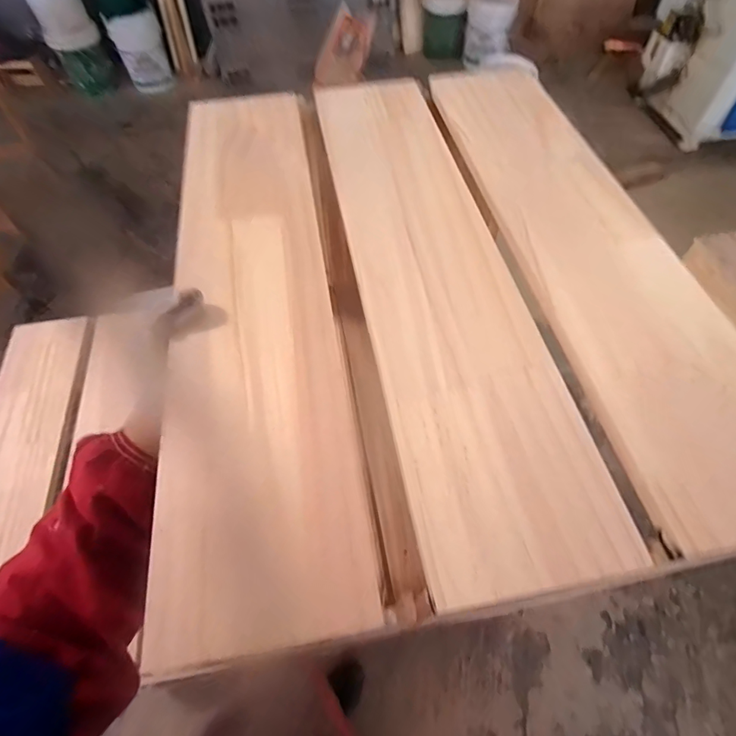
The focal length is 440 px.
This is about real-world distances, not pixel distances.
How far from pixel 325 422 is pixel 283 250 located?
17.4 cm

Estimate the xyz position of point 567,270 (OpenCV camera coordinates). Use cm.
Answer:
(17.4, -8.5, 38.1)

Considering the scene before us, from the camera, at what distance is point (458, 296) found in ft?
1.223

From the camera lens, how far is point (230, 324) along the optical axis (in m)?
0.350

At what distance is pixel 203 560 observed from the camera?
0.261 m

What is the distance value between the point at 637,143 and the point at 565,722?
259.0 cm

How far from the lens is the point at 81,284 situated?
1.890m

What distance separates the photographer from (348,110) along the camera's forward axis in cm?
51.6

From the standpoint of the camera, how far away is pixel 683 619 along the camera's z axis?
122.7cm

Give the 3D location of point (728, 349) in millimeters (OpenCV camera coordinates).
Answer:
(274, -14, 332)

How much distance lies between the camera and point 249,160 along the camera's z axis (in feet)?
1.538

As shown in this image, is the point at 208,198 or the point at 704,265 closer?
the point at 208,198

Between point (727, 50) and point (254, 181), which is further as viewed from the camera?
point (727, 50)

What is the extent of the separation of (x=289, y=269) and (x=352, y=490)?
0.665 feet

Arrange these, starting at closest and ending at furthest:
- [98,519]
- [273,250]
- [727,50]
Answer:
[98,519] → [273,250] → [727,50]

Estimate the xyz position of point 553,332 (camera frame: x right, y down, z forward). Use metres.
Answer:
(0.147, -0.028, 0.345)

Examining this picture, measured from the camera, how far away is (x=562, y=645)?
1191mm

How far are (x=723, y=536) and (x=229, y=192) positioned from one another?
18.80 inches

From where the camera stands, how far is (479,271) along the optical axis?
0.388 metres

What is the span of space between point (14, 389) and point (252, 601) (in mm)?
706

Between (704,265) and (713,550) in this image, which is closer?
(713,550)

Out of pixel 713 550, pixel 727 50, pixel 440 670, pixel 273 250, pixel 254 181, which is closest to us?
pixel 713 550

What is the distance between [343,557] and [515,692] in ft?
3.989
